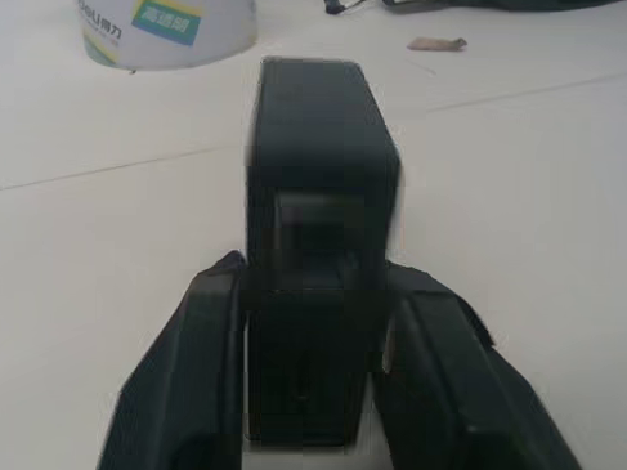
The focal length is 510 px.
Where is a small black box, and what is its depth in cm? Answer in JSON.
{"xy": [322, 162], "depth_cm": 7.3}
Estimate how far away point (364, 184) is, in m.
0.073
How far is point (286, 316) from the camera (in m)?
0.083
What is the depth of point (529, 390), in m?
0.063
